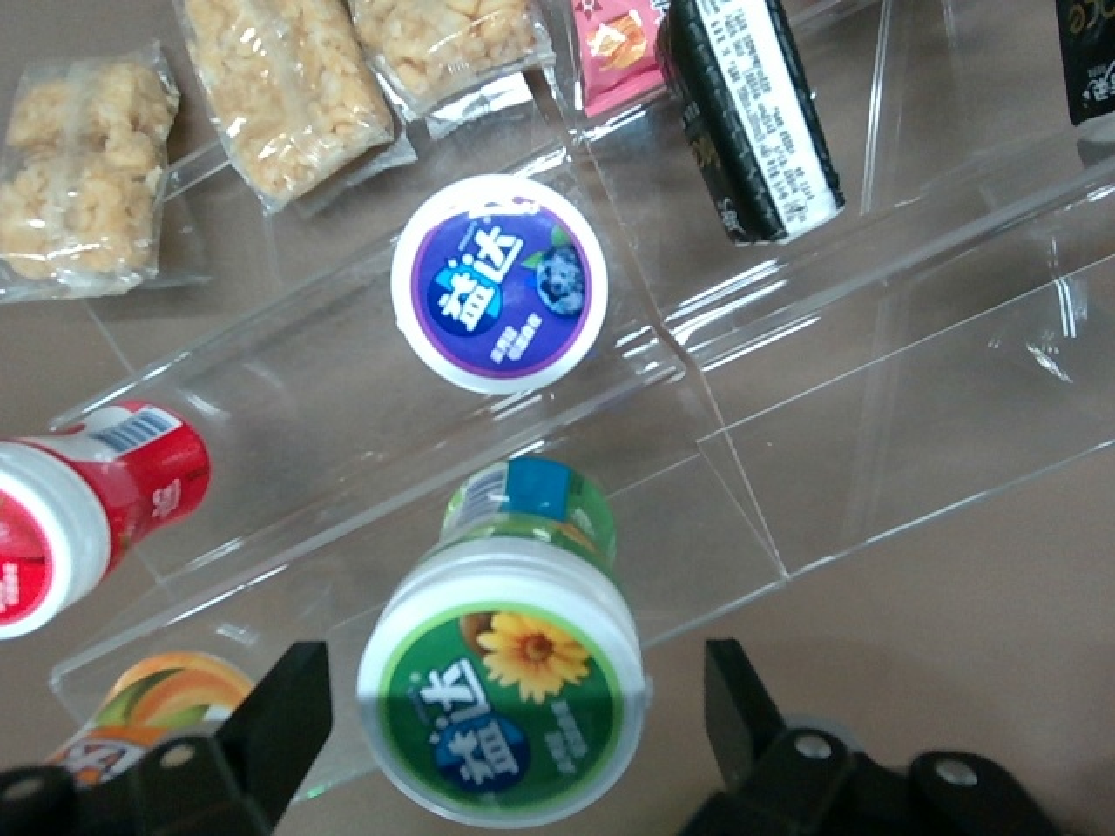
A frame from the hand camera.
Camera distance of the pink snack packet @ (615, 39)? about 25.1 cm
